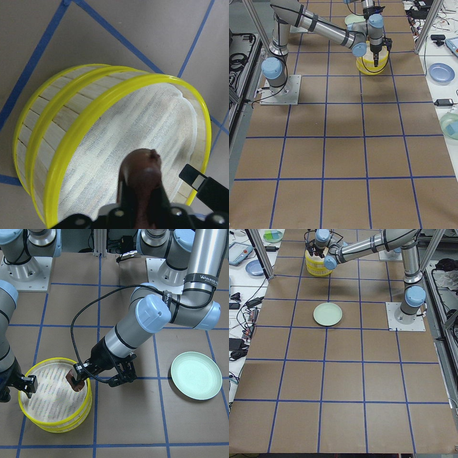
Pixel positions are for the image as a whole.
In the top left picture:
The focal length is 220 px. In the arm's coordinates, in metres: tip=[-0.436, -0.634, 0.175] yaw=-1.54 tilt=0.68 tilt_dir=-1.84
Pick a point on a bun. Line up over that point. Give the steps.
Bun: at (142, 172)
Going straight down, the gripper lands at: (86, 153)
Offset right in the image ≈ -0.010 m (as if seen from straight overhead; perspective puts the point's pixel right of the landing spot)
Offset up in the image ≈ 0.027 m (as if seen from straight overhead; perspective puts the point's pixel below the landing spot)
Image right, in the arm's axes = (cos(yaw), sin(yaw)) = (cos(-1.54), sin(-1.54)) = (0.031, -1.000)
Image up, in the arm's axes = (-sin(yaw), cos(yaw)) = (1.000, 0.031)
Move = offset right × image right + offset up × image up = -0.010 × (0.031, -1.000) + 0.027 × (1.000, 0.031) = (0.027, 0.011) m
New position = tip + move = (-0.436, -0.634) + (0.027, 0.011) = (-0.409, -0.623) m
Distance to move = √(0.027² + 0.011²) = 0.029 m
Lined up before moving (within 0.02 m)? 0.029 ≥ 0.02, so no
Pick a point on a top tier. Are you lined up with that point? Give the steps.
Top tier: at (89, 109)
Going straight down, the gripper lands at: (86, 153)
Offset right in the image ≈ -0.009 m
Offset up in the image ≈ 0.055 m
Image right, in the arm's axes = (cos(yaw), sin(yaw)) = (cos(-1.54), sin(-1.54)) = (0.031, -1.000)
Image up, in the arm's axes = (-sin(yaw), cos(yaw)) = (1.000, 0.031)
Move = offset right × image right + offset up × image up = -0.009 × (0.031, -1.000) + 0.055 × (1.000, 0.031) = (0.055, 0.011) m
New position = tip + move = (-0.436, -0.634) + (0.055, 0.011) = (-0.381, -0.623) m
Distance to move = √(0.055² + 0.011²) = 0.056 m
Lined up (within 0.02 m)? 0.056 ≥ 0.02, so no
